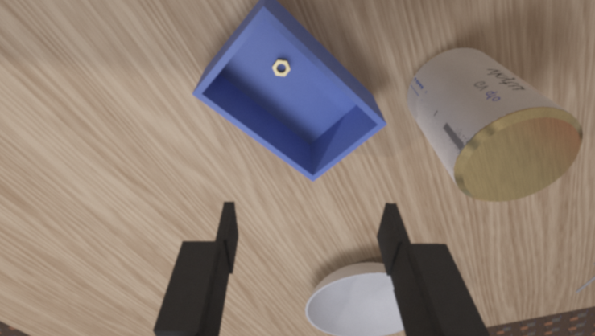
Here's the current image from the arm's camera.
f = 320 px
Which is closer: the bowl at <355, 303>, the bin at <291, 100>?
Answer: The bin.
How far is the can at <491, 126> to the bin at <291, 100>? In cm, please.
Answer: About 15.9 centimetres.
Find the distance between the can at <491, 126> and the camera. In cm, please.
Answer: About 19.1 centimetres.
